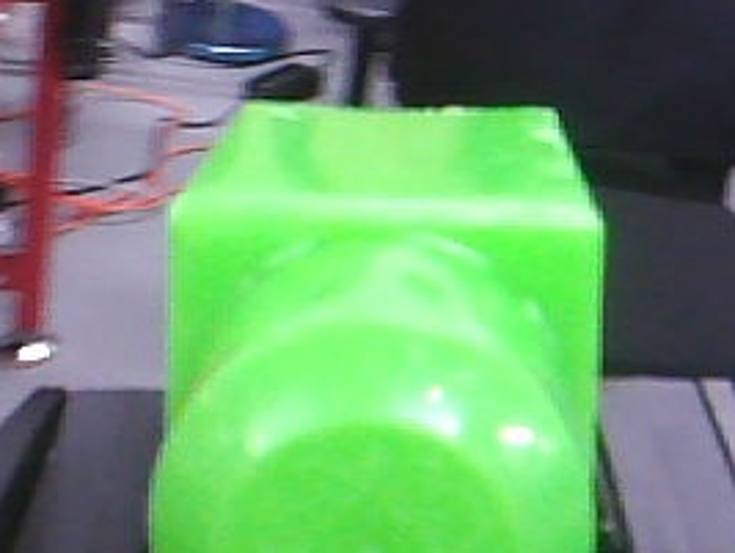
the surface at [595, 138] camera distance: 1763 millimetres
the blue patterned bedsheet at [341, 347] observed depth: not in frame
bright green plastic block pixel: [375, 315]
